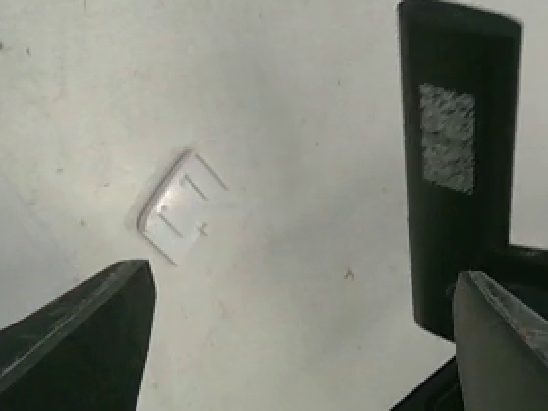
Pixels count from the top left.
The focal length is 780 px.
Q: Along the viewing direction, how far away is the point at (325, 317)?
[A] 9 inches
[B] 18 inches
A: B
Q: Is the point at (497, 44) less than 15 inches away from where the picture was taken?
[A] No
[B] Yes
A: B
Q: Is the point at (354, 254) or is the point at (486, 83) the farther one from the camera?
[A] the point at (354, 254)
[B] the point at (486, 83)
A: A
Q: What is the depth value of the point at (46, 97)?
[A] 27 inches
[B] 13 inches
[C] 58 inches
[D] 6 inches
A: B
